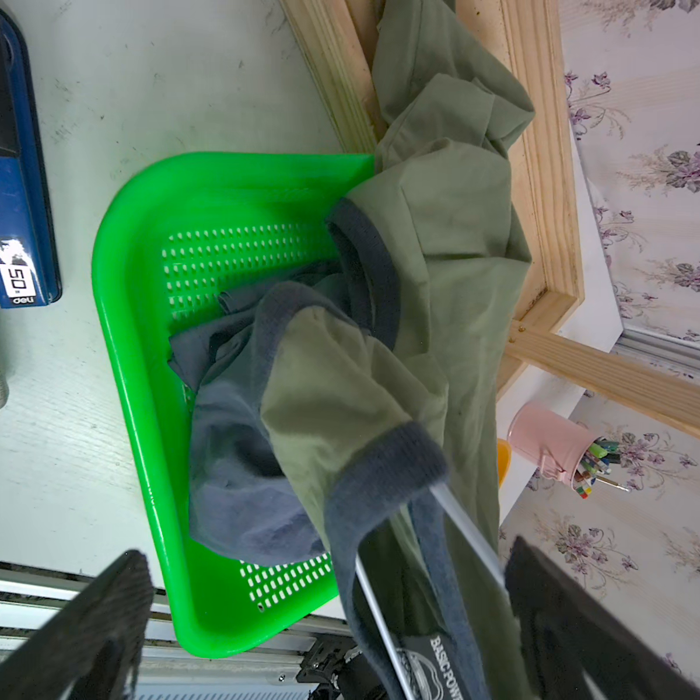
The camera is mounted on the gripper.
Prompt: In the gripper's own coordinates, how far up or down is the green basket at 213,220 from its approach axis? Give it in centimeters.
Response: Up 3.1 cm.

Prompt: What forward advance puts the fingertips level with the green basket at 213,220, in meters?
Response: 0.254 m.

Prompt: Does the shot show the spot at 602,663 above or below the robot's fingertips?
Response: Below.

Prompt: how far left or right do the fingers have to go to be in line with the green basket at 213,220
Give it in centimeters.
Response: Left 9.4 cm.

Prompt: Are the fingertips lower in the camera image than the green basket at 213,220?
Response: Yes.

